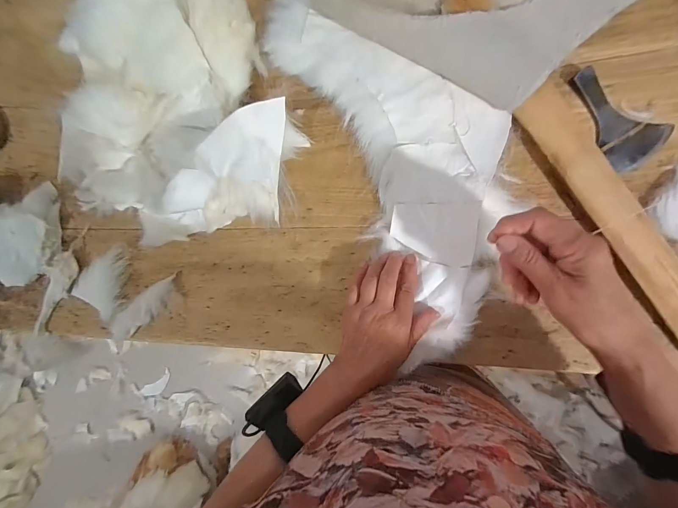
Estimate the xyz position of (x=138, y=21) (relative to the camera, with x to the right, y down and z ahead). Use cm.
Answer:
(-23.0, -26.8, 36.5)

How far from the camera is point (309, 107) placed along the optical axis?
406mm

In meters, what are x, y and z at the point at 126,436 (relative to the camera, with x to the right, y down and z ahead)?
(-0.932, 0.803, 1.371)

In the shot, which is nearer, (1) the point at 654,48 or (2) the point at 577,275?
(2) the point at 577,275

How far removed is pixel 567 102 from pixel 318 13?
0.315 metres

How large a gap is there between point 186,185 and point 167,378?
1356mm

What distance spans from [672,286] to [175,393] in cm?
160.4

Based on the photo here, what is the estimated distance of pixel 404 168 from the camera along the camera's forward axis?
377 millimetres

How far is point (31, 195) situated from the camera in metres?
0.453

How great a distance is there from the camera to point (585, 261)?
230mm

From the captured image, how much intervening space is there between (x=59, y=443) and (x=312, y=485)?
1855 mm

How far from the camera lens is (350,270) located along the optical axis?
0.407m

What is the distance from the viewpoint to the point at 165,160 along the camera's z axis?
0.399 meters

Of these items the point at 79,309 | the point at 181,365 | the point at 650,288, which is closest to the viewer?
the point at 650,288

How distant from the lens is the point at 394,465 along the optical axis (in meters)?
0.236

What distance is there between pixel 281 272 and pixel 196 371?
1180 mm

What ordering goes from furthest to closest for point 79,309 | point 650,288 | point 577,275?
1. point 79,309
2. point 650,288
3. point 577,275

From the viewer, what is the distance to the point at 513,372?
1228mm

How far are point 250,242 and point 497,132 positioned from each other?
0.335m

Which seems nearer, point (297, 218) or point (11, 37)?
point (297, 218)

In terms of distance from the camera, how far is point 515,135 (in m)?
0.375

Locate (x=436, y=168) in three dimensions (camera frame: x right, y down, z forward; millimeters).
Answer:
(116, -103, 375)

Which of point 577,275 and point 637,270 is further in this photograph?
point 637,270
